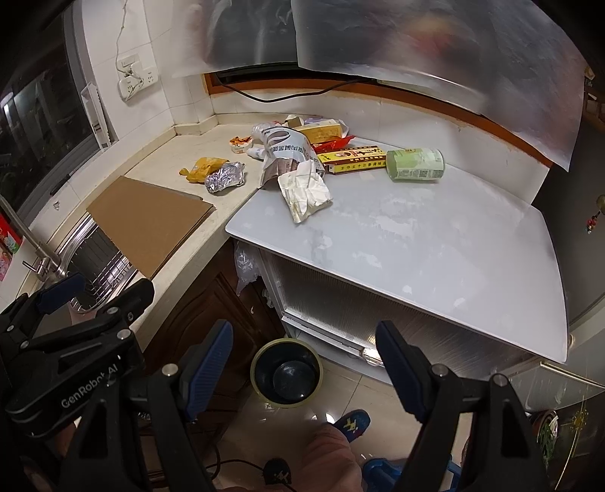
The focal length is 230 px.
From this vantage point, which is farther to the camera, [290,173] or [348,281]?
[290,173]

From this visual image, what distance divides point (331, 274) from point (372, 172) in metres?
0.240

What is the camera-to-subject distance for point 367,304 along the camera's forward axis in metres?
0.375

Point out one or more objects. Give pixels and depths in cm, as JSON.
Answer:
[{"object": "grey printed bag", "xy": [287, 151], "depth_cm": 34.3}, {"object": "foil ball", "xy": [225, 176], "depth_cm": 36.4}, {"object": "yellow wrapper", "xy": [203, 168], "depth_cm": 41.0}, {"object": "crumpled white paper", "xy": [304, 193], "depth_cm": 31.9}, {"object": "dark bin", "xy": [287, 374], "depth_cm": 83.4}, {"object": "green roll", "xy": [416, 164], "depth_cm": 34.3}]

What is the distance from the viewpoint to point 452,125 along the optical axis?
353 millimetres

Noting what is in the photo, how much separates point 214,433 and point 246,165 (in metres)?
0.821

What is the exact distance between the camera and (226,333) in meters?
0.106

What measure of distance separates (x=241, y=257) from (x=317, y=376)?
539 mm

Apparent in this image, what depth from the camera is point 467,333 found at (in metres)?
0.276

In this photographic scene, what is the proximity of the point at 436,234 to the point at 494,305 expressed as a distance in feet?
0.451

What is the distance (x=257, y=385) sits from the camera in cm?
65.8

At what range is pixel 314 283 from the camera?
41.1 centimetres

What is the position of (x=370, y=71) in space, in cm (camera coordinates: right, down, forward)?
(11.8, -33.0, 29.9)

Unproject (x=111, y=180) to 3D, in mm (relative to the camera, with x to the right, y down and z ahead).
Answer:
(-594, -239, 505)

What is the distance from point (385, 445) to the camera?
0.640 m

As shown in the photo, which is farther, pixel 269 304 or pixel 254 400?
pixel 254 400

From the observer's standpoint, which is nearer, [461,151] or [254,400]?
[461,151]

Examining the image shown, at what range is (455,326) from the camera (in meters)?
0.281
